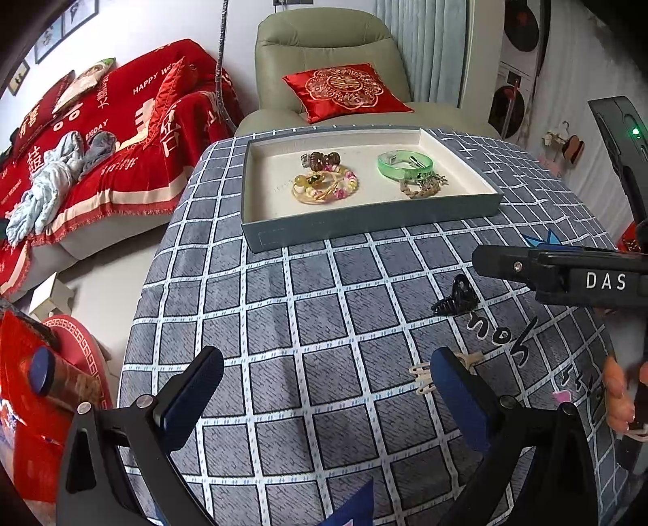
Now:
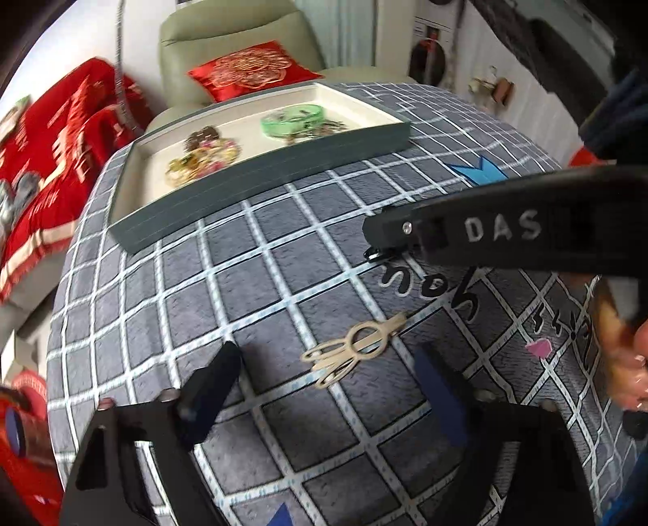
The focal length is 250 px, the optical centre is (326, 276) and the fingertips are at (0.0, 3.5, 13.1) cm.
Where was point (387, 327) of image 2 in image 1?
[470, 359]
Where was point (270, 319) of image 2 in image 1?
[389, 337]
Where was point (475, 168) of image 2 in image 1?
[544, 241]
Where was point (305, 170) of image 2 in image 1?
[418, 219]
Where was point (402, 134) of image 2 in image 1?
[494, 203]
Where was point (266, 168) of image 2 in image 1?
[391, 213]
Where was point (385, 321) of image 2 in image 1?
[468, 355]
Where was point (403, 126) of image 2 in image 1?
[497, 197]
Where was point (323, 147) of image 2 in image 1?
[438, 205]
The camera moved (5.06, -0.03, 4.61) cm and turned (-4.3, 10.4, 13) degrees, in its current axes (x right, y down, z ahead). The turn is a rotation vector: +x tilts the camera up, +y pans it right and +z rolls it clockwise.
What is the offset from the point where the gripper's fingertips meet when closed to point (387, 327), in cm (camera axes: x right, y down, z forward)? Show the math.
In image 1: (470, 359)
Lens distortion: too large to triangulate
Depth by eye ≈ 12.2 cm
Right of the camera ≈ 3.1 cm
Down from the camera ≈ 2.6 cm
From the fingertips = (right, down, depth) − fingertips = (3.1, 2.6, 12.2) − (0.0, 3.5, 13.1) = (3.1, -0.9, -0.9) cm
Between the fingers? maybe
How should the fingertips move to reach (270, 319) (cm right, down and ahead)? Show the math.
In image 1: (389, 337)
Lens distortion: small
With the camera's turn undone = (389, 337) rotated by (4.3, -10.4, -13) degrees = (352, 306)
Disparity in x = 352 − 270 = 82 px
Pixels from centre = 352 − 326 = 26 px
Depth = (focal length × move right − pixels from centre × move ahead) ÷ disparity = (250 × 5.06 − 26 × 4.61) ÷ 82 = (1265 − 119.86) ÷ 82 = 1145.14 ÷ 82 = 14.0 cm
Right of the camera = (x − centre x) × depth ÷ focal length = (270 − 326) × 14.0 ÷ 250 = -3.1 cm
Down from the camera = (y − centre y) × depth ÷ focal length = (319 − 276) × 14.0 ÷ 250 = 2.4 cm
From the fingertips = (right, down, depth) − fingertips = (-3.1, 2.4, 14.0) − (0.0, 3.5, 13.1) = (-3.1, -1.1, 0.9) cm
Between the fingers? maybe
